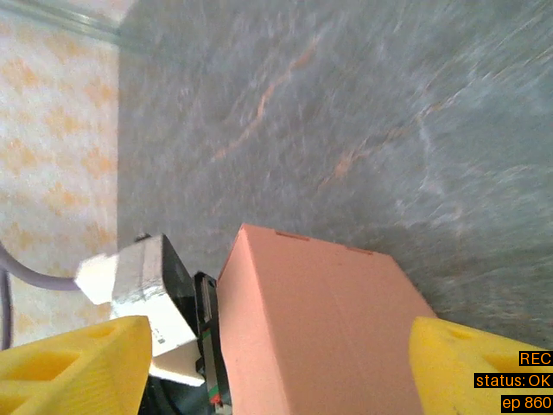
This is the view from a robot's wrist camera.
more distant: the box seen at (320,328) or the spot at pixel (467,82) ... the spot at pixel (467,82)
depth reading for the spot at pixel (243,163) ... 332 millimeters
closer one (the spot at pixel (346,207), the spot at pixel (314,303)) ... the spot at pixel (314,303)
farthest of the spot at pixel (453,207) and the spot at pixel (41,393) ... the spot at pixel (453,207)
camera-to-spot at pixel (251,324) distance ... 131 millimeters
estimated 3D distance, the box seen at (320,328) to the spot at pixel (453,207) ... 107 millimeters
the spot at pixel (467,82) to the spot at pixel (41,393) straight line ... 209 millimeters
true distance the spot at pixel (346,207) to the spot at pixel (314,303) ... 111 millimeters
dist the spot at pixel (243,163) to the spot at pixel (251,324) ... 221 millimeters
